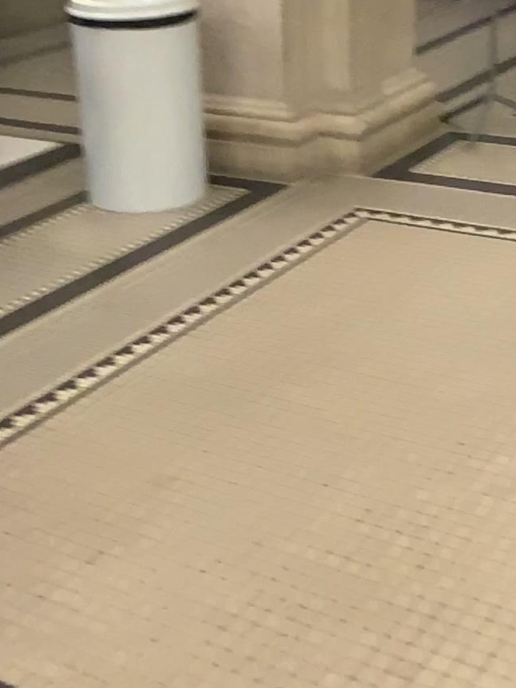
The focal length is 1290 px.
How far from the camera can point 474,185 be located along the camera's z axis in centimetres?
466

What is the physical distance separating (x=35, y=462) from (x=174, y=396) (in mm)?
434

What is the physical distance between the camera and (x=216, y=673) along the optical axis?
2210 millimetres

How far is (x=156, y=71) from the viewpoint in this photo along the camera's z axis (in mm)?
4409

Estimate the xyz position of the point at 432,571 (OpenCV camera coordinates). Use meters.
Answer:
(0.33, 0.43, 2.47)

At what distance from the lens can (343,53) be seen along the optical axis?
16.2ft

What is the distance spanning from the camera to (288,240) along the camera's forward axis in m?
4.21

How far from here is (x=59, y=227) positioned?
4.40 m

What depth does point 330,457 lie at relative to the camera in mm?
2883

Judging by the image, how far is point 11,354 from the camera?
3.44 m

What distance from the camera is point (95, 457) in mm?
2904

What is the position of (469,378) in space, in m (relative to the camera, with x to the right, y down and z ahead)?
(0.53, 0.09, 3.23)

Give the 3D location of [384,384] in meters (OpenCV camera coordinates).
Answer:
(0.31, 0.10, 3.21)
